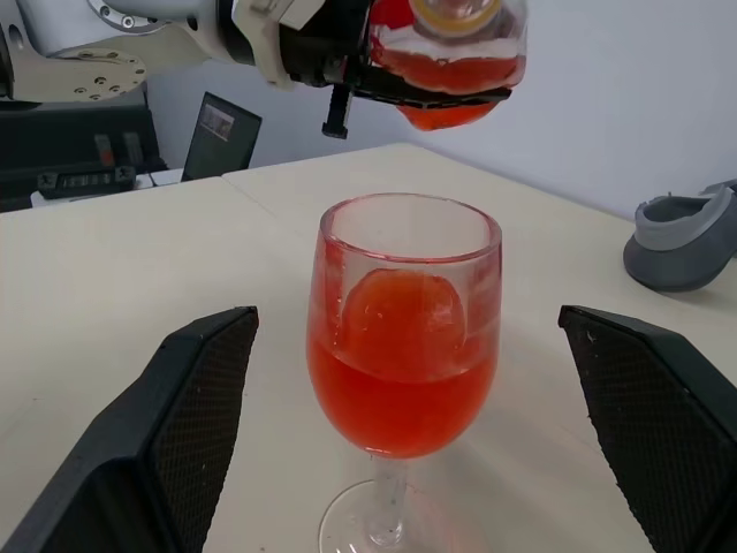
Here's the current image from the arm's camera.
Input: What distance separates the red drink at 402,398 from the camera (metres)? Just the number.
Output: 0.141
Input: Can you measure the spot at 666,398 to the spot at 198,464 (metres)? Just the number.
Output: 0.073
Input: How much further away from here is the spot at 472,536 than the spot at 666,398 (metres)? Just the number.
Output: 0.166
Input: What's the camera depth reading for the spot at 460,207 (metres)? Just the number.
Output: 0.167
Input: How far is the spot at 470,346 from me, looking through this camera (metres)? Just the number.
Output: 0.141
